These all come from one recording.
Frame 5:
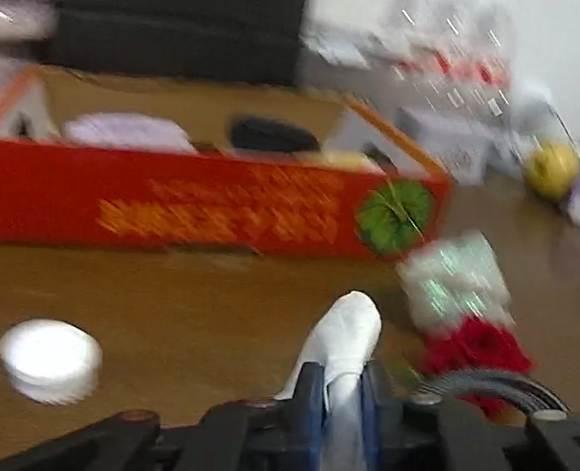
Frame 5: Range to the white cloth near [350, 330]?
It's 5.8 inches away.
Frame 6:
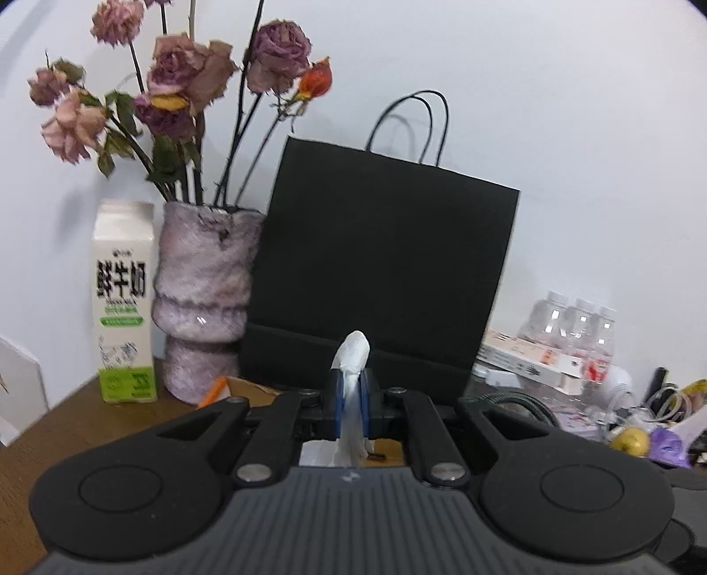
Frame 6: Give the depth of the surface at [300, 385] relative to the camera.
Approximately 13.8 inches.
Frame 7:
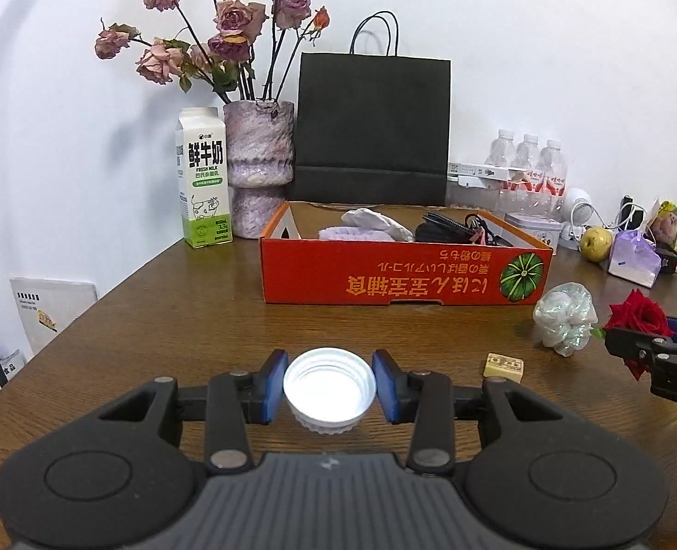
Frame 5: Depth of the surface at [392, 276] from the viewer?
Its depth is about 15.6 inches.
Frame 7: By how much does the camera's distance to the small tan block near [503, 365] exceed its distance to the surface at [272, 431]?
Estimated 1.8 inches.
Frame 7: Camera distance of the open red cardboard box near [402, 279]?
The open red cardboard box near [402, 279] sits about 13.7 inches away.
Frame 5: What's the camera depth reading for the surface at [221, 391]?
Estimated at 10.2 inches.
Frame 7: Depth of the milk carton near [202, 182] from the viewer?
20.0 inches, roughly.
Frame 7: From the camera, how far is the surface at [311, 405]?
Roughly 5.1 inches from the viewpoint.
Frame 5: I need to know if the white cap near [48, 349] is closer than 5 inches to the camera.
no
